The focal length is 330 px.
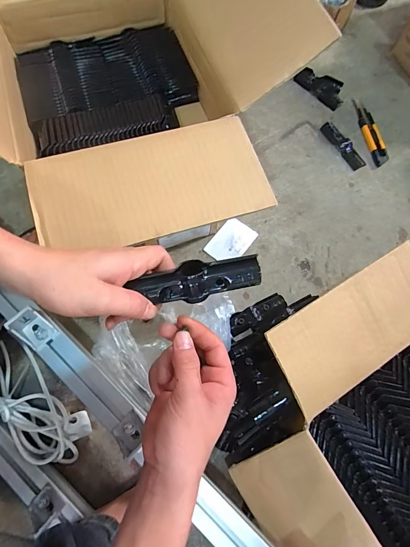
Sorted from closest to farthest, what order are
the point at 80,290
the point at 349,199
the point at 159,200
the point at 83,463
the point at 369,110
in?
1. the point at 80,290
2. the point at 159,200
3. the point at 83,463
4. the point at 349,199
5. the point at 369,110

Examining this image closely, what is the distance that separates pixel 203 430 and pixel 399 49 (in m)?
0.999

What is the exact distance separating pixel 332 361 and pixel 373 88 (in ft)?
2.361

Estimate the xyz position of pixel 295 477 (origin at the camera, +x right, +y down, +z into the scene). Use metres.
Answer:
(0.117, 0.263, 0.419)

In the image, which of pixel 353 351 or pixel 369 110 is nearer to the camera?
pixel 353 351

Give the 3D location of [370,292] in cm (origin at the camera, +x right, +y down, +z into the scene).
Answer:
(22.0, 2.6, 43.3)

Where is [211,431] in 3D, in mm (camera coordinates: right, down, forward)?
(5, 131, 269)

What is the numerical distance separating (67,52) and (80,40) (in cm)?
3.9

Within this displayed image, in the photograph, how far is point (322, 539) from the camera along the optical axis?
0.400 metres

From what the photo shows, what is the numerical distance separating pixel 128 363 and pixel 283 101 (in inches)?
26.58

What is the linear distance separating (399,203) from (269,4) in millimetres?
456

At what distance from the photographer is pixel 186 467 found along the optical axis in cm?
25.9

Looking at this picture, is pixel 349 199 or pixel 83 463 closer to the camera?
pixel 83 463

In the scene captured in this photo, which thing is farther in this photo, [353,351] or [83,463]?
[83,463]

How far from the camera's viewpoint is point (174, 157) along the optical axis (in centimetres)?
38.7

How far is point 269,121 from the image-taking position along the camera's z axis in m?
0.746

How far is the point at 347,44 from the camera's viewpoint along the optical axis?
85.7 cm

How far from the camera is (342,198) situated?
2.281ft

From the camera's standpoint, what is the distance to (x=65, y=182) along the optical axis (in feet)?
1.196

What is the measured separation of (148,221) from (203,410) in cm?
20.2

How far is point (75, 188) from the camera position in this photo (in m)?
0.364

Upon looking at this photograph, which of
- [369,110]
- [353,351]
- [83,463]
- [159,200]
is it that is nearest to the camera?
[159,200]

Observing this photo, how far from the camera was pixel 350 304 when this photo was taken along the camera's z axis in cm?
42.2
